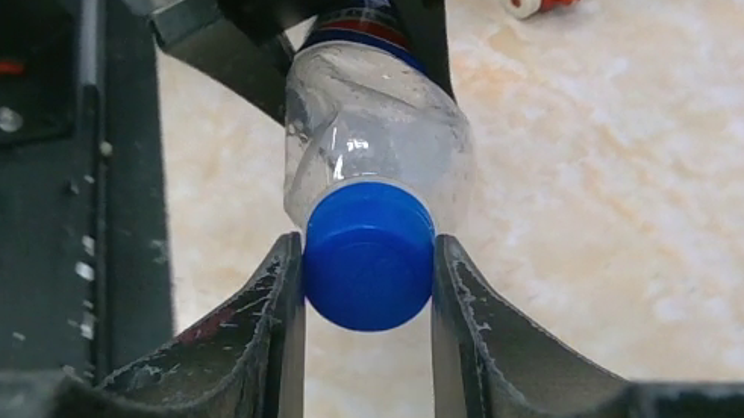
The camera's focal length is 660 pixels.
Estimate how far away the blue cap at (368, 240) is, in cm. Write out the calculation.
Physical size ≈ 3.3 cm
Edges: (365, 331), (371, 182)
Size in pixels = √((371 − 365)² + (331 − 182)²) = 149 px
Depth = focal length × physical size ÷ size in pixels = 660 × 3.3 ÷ 149 = 14.6 cm
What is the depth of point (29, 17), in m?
0.416
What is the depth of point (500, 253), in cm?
35.8
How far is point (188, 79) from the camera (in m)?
0.441
